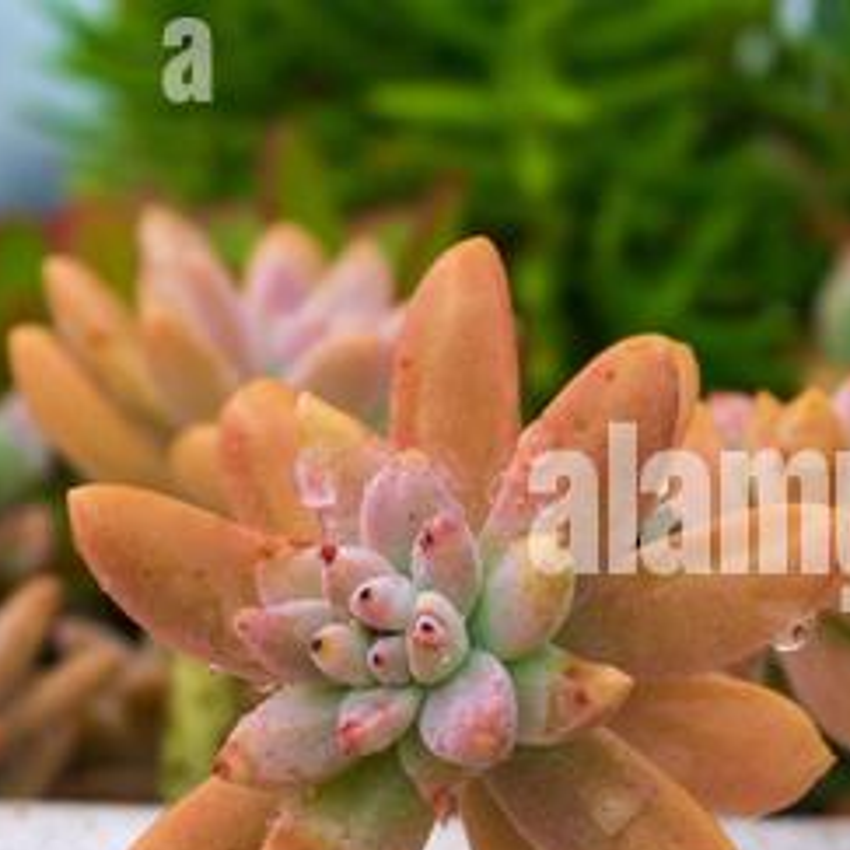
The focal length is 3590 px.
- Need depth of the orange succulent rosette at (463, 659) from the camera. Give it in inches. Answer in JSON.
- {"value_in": 13.2}
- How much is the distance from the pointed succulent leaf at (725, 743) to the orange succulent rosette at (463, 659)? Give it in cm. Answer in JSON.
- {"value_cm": 3.1}
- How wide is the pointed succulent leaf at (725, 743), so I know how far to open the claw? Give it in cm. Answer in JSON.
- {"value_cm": 1.2}
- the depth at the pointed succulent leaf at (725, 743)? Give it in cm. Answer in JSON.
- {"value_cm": 35.2}
